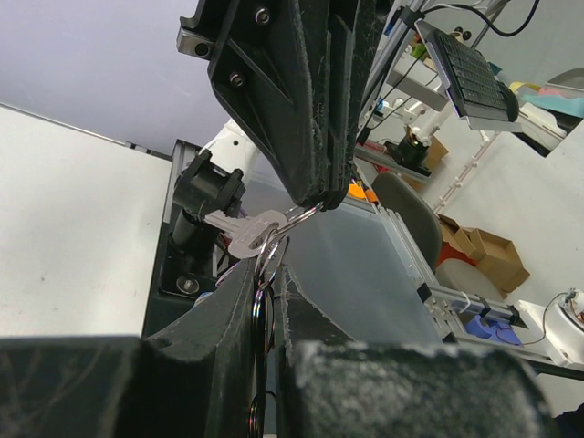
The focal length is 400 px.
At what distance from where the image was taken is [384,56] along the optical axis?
71.5 centimetres

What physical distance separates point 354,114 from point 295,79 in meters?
0.026

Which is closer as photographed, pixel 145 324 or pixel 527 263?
pixel 145 324

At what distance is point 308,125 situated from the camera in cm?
14.2

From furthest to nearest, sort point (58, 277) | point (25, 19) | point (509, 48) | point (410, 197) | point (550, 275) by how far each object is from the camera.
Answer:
point (509, 48), point (550, 275), point (410, 197), point (25, 19), point (58, 277)

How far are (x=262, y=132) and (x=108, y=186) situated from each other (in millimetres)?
520

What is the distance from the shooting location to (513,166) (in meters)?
2.465

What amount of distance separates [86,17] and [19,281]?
0.455m

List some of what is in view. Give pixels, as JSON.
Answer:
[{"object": "plain silver key", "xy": [244, 232]}, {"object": "keyring", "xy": [262, 315]}]

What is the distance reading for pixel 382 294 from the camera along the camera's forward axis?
28.75 inches

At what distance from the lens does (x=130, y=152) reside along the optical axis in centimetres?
70.7

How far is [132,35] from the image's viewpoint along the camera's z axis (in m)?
0.662

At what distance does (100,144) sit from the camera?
685 mm

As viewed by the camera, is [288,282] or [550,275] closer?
[288,282]

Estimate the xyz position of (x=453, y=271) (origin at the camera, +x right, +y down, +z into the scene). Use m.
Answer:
(0.799, 0.259, 1.966)

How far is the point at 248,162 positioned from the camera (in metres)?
0.497

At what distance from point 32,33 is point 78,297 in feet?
1.576

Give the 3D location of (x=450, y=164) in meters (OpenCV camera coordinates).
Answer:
(1.076, -0.369, 2.720)
